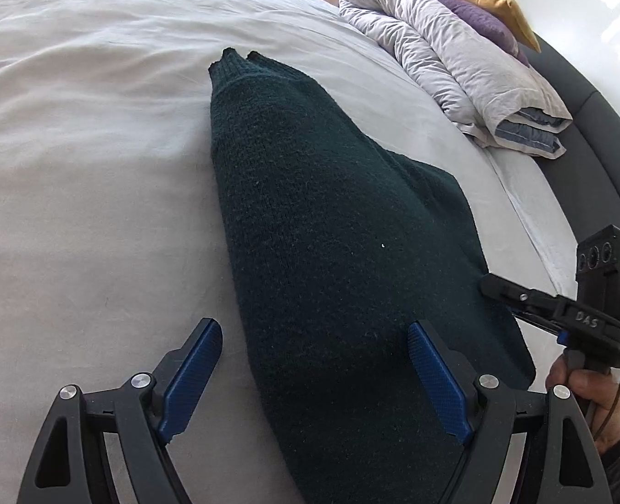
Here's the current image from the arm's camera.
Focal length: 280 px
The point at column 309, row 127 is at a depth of 5 inches.
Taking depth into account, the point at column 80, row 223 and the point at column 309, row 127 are 5 inches apart.
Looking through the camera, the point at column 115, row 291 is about 4 inches away.
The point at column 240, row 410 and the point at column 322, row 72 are 15 inches apart.
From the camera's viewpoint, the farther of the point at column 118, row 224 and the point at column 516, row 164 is the point at column 516, row 164.
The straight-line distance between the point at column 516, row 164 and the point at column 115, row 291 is 42 inches.
